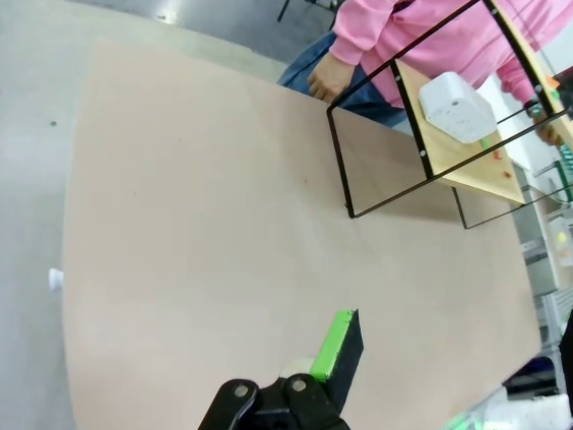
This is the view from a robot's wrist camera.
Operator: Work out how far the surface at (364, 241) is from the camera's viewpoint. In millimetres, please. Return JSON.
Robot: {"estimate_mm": 639}
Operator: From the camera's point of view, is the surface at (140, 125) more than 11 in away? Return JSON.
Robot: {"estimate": true}
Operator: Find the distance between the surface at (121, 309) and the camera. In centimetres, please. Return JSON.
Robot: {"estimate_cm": 35.5}
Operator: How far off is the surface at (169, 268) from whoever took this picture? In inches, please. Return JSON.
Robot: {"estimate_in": 16.8}
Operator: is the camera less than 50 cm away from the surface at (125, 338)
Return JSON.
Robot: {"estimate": true}
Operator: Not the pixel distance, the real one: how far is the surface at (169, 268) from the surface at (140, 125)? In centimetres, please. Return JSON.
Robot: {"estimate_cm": 19.9}
